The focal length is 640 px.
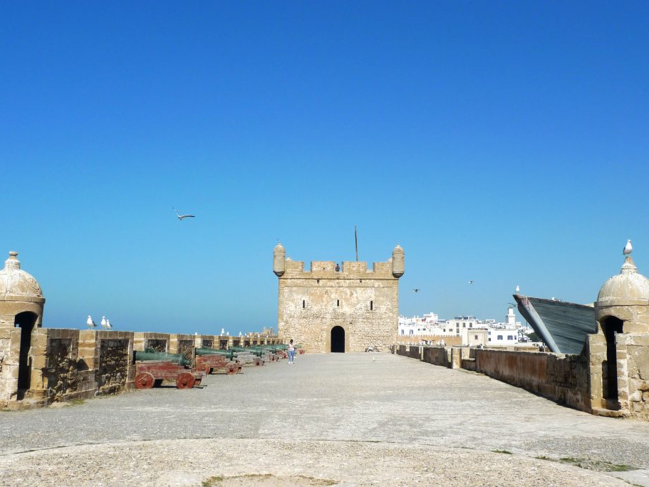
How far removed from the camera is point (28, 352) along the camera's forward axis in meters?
9.28

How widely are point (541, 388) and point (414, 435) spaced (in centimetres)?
543

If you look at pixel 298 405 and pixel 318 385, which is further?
pixel 318 385

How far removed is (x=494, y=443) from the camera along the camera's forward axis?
6.29 m

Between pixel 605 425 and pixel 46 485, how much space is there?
6260 mm

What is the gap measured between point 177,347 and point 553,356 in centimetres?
910

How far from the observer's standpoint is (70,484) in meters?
4.38

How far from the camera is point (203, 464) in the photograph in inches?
201

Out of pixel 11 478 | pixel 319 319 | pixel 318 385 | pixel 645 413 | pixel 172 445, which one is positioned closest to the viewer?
pixel 11 478

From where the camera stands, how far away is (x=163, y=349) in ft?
49.9

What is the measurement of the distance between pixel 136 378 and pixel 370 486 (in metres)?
8.79

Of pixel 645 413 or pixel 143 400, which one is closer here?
pixel 645 413

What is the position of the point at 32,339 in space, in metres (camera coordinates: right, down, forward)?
(-4.19, 1.37, 9.18)

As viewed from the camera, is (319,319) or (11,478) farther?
(319,319)

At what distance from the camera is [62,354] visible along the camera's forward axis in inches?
381

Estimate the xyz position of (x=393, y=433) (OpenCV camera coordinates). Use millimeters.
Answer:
(738, 2033, 6889)

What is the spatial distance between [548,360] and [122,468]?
323 inches

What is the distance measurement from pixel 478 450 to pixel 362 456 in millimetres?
1140

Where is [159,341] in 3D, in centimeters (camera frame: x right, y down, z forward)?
(-383, 229, 1492)

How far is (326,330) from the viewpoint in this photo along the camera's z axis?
42036 millimetres

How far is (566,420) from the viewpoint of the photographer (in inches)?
321

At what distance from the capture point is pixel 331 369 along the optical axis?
19551mm

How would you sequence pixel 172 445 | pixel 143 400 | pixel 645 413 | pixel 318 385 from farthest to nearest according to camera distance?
pixel 318 385 → pixel 143 400 → pixel 645 413 → pixel 172 445
